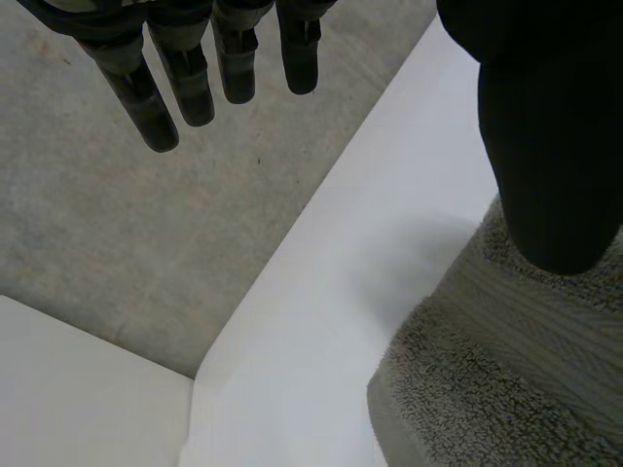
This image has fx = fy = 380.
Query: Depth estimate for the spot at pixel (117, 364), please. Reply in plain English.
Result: Maybe 21.7 inches.
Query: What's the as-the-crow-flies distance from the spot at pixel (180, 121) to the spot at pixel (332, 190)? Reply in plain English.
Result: Approximately 9.3 inches.
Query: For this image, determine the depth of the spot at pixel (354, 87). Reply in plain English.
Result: Around 23.1 inches.
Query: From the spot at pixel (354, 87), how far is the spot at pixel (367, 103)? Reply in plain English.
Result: The distance is about 1.3 inches.
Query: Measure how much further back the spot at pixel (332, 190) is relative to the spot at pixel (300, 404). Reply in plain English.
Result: The spot at pixel (332, 190) is farther by 9.3 inches.
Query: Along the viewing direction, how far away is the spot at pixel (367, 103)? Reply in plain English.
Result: The depth is 23.4 inches.
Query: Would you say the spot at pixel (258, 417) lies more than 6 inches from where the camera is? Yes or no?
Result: yes
